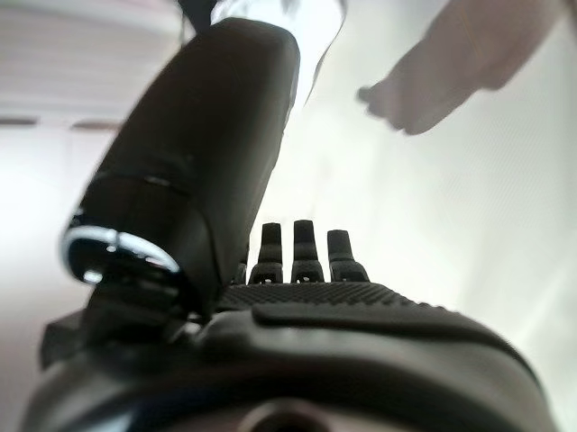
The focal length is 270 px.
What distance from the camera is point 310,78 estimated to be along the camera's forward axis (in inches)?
13.96
